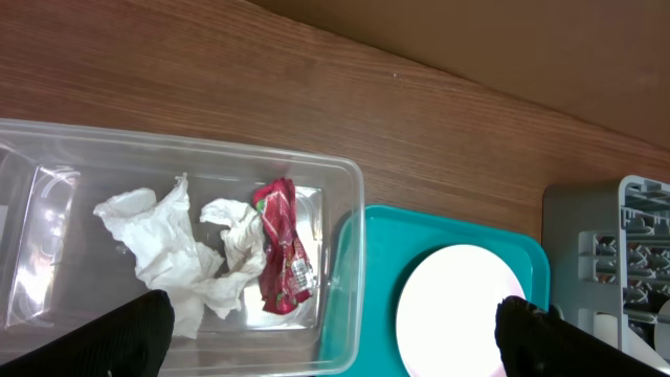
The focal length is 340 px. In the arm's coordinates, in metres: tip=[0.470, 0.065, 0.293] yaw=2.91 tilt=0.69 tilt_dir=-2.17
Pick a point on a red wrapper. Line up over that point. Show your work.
Red wrapper: at (285, 281)
Going straight down, the gripper lands at: (262, 266)
Offset right in the image ≈ 0.024 m
Offset up in the image ≈ -0.015 m
Image right, in the arm's axes = (cos(yaw), sin(yaw)) = (cos(2.91), sin(2.91)) = (-0.973, 0.230)
Image up, in the arm's axes = (-sin(yaw), cos(yaw)) = (-0.230, -0.973)
Move = offset right * image right + offset up * image up = 0.024 * (-0.973, 0.230) + (-0.015) * (-0.230, -0.973) = (-0.020, 0.020) m
Target = tip + move = (0.470, 0.065) + (-0.020, 0.020) = (0.450, 0.085) m
Length of the move = sqrt((-0.020)^2 + 0.020^2) = 0.028 m
Lined up before the move (within 0.02 m)? 0.028 >= 0.02, so no
